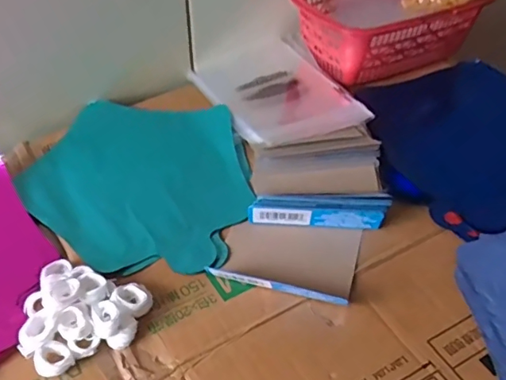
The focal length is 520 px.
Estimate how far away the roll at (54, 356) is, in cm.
39.0
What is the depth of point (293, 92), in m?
0.567
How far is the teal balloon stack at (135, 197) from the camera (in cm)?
51.1
